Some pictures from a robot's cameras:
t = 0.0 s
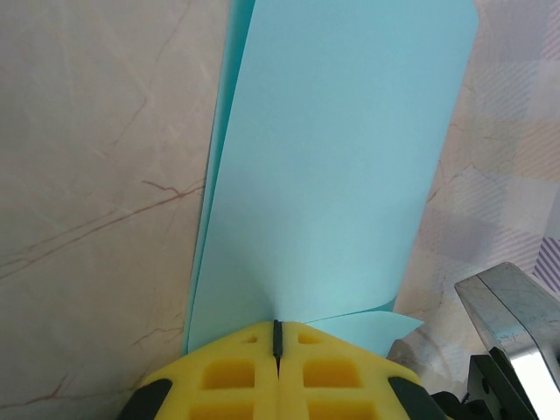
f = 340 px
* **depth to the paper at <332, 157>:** 92mm
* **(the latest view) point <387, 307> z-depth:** 140mm
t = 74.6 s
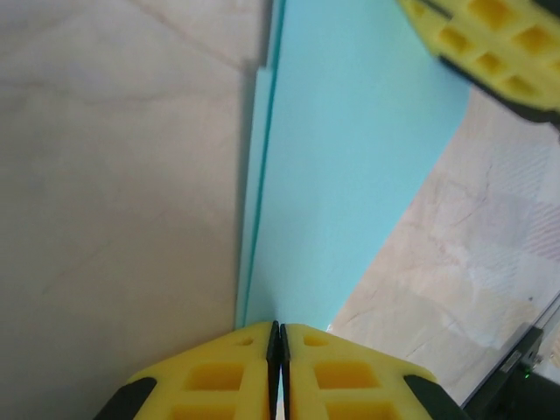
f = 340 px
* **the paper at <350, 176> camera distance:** 100mm
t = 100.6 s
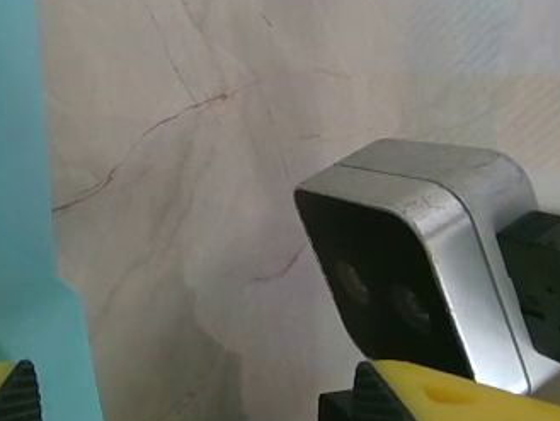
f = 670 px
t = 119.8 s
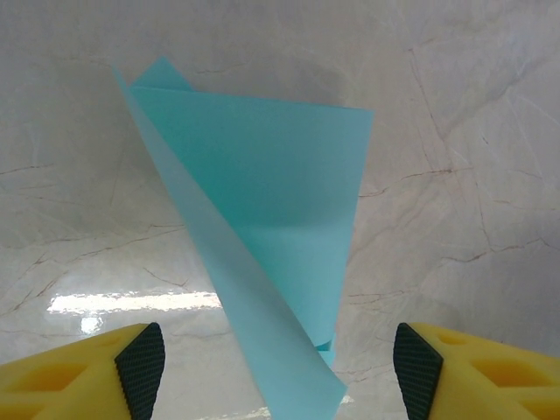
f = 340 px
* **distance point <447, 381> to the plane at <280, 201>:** 86mm
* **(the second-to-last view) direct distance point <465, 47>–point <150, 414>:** 213mm
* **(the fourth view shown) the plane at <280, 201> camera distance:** 138mm
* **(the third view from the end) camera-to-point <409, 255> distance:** 138mm
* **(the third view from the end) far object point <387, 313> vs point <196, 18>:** Point <387, 313>
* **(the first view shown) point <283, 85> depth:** 75mm
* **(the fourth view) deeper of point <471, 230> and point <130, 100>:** Point <471, 230>
